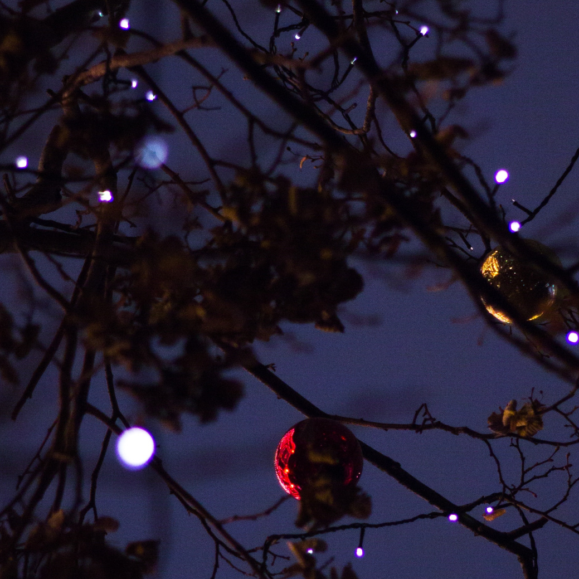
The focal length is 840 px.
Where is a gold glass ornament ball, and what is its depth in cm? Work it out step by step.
Pixel: (520, 282)
Edge pixels: (495, 248), (543, 314)
Size in pixels = sqrt((543 - 495)^2 + (314 - 248)^2) = 82 px
Physical size ≈ 7.8 cm
Distance = focal length * physical size / size in pixels = 840 * 7.8 / 82 = 79.9 cm
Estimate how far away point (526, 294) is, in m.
0.804
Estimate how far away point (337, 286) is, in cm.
61.7
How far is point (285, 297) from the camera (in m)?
0.633
